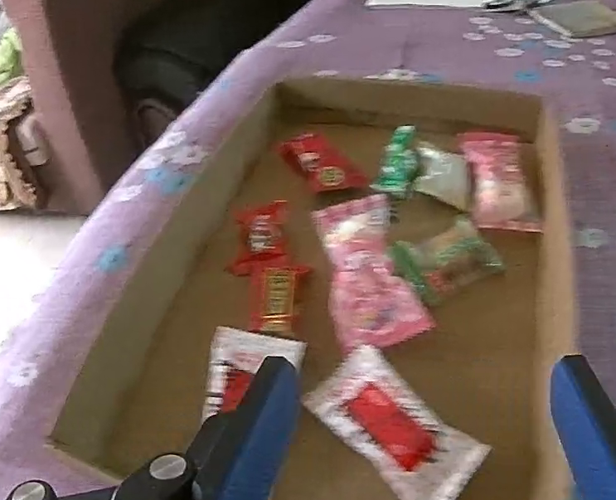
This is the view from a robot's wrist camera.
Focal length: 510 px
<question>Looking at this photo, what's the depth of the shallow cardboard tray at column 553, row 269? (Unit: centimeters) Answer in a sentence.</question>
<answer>In this image, the depth of the shallow cardboard tray at column 553, row 269 is roughly 23.0 cm.</answer>
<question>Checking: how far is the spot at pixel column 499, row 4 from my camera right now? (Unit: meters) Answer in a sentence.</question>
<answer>From the viewpoint of this photo, the spot at pixel column 499, row 4 is 0.510 m away.</answer>
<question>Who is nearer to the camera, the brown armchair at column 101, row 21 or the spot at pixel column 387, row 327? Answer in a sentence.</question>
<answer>In this photo, of the brown armchair at column 101, row 21 and the spot at pixel column 387, row 327, the one closer to the camera is the spot at pixel column 387, row 327.</answer>
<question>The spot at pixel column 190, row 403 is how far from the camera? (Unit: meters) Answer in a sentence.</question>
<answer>Looking through the camera, the spot at pixel column 190, row 403 is about 0.232 m away.</answer>
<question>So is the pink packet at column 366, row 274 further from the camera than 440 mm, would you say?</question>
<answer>No.</answer>
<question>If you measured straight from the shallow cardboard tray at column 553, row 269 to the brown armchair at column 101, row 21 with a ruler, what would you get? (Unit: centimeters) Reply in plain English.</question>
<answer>Straight-line distance, the shallow cardboard tray at column 553, row 269 to the brown armchair at column 101, row 21: 135.4 cm.</answer>
